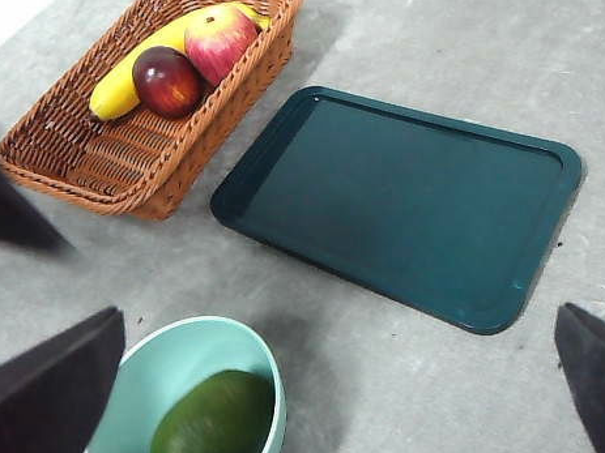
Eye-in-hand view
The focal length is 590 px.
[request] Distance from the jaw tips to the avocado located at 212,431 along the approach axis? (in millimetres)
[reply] 160 mm forward.
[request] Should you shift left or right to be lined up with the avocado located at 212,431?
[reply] Left, no doubt.
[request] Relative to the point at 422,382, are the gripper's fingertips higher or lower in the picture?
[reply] The gripper's fingertips are higher in the picture.
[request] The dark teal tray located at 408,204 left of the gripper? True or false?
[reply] false
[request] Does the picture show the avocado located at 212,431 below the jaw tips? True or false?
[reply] True.
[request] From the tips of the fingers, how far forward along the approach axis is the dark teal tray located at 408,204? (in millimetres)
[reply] Close to 313 mm.
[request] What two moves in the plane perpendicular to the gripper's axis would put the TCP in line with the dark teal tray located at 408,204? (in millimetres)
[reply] The gripper should go 53 mm right and 108 mm down.
